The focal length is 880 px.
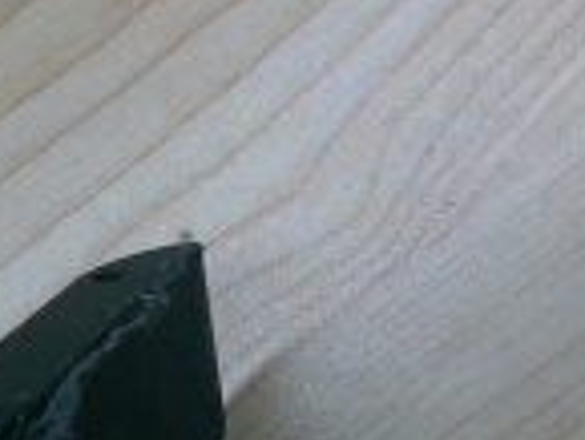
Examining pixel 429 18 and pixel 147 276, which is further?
pixel 429 18

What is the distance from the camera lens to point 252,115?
126 mm

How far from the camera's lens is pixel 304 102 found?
12.5 centimetres

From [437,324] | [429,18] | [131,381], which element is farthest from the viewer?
[429,18]

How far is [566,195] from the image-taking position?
0.359 feet

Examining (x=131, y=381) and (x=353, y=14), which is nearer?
(x=131, y=381)

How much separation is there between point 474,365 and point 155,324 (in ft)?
0.128

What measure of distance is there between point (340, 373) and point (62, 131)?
0.053 m

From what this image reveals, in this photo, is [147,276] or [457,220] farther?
[457,220]

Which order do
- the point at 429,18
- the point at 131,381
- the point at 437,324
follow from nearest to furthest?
the point at 131,381 < the point at 437,324 < the point at 429,18

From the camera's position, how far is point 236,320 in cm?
11.0

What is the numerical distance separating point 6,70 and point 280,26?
38 mm

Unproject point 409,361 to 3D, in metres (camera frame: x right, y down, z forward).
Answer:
(0.014, 0.017, 0.102)

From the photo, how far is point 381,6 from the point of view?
0.131 m

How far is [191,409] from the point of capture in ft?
0.284

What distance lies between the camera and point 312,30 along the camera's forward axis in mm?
131

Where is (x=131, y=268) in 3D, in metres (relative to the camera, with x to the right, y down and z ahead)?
(-0.014, 0.005, 0.087)

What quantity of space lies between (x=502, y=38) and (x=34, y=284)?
7.0cm

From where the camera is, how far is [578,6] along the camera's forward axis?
12.5 cm

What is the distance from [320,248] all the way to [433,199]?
16 millimetres

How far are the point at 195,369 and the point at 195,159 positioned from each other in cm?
4.2

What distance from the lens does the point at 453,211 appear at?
0.112 meters

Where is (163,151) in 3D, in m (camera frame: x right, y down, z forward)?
(-0.016, -0.009, 0.125)
